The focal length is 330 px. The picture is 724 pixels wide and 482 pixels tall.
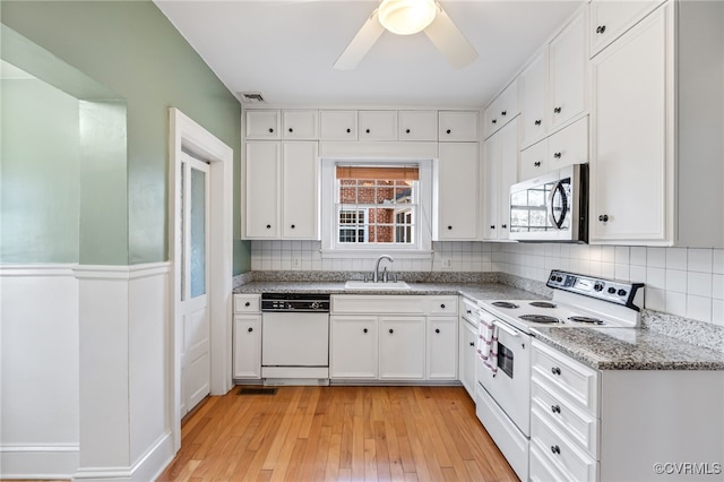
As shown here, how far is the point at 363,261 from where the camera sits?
362cm

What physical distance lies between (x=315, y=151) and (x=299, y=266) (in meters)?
1.22

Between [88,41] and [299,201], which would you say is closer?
[88,41]

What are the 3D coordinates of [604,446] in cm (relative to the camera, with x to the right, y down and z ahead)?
(95, 81, 131)

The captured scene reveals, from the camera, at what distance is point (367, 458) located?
6.81ft

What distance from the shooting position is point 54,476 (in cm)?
188

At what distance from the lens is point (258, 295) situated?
3.04 meters

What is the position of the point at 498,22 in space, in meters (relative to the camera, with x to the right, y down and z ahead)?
(0.83, -1.33, 2.04)

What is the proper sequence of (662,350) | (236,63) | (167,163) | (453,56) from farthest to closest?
(236,63) > (167,163) > (453,56) > (662,350)

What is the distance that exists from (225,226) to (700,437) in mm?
3139

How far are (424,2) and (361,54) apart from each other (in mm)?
432

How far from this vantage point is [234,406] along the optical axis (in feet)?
8.87

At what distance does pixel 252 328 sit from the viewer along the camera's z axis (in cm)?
304

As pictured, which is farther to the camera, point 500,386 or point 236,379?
point 236,379

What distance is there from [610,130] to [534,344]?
3.77 feet

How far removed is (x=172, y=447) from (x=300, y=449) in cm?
78

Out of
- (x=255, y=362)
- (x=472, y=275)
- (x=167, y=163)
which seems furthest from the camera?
(x=472, y=275)

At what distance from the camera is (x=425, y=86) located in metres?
2.90

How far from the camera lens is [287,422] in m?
2.47

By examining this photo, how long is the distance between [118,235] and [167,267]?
397 millimetres

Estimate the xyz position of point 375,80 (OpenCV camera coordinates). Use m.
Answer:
(0.11, -1.34, 2.79)

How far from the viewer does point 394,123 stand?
3.35m

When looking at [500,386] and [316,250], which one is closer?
[500,386]
